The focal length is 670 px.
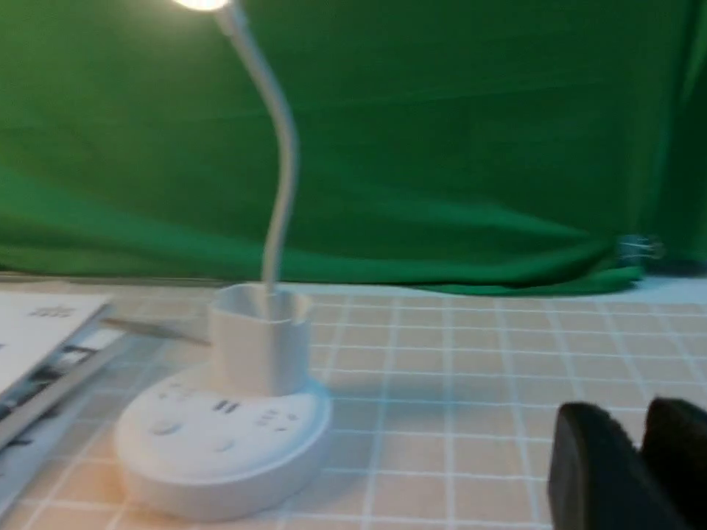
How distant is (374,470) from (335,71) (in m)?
0.359

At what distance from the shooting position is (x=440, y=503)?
37.6cm

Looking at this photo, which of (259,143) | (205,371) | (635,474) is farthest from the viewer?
(259,143)

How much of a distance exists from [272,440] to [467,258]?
0.329 metres

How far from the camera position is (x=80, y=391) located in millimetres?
494

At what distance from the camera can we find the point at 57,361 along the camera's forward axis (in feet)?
1.528

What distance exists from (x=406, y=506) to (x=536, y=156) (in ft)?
1.184

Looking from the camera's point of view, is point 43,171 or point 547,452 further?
point 43,171

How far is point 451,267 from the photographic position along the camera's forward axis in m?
0.650

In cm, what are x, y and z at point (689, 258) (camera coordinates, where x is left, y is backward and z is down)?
(-33.2, -65.2, -0.6)

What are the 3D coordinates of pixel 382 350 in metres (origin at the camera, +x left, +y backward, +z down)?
(-0.024, -0.538, 0.069)

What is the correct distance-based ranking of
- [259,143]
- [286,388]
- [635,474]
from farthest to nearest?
[259,143] → [286,388] → [635,474]

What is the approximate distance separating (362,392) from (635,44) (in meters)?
0.368

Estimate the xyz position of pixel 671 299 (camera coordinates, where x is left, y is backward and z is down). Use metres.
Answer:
(-0.294, -0.610, 0.032)

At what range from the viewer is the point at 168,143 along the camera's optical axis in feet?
2.086

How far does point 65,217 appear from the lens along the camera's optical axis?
2.195ft

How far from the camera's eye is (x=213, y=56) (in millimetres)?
598

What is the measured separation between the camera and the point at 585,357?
51.8 centimetres

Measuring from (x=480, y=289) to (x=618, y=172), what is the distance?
6.54 inches

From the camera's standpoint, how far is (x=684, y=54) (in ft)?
1.843

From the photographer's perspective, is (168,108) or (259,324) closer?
(259,324)

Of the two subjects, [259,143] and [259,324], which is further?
[259,143]

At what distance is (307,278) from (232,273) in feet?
0.241
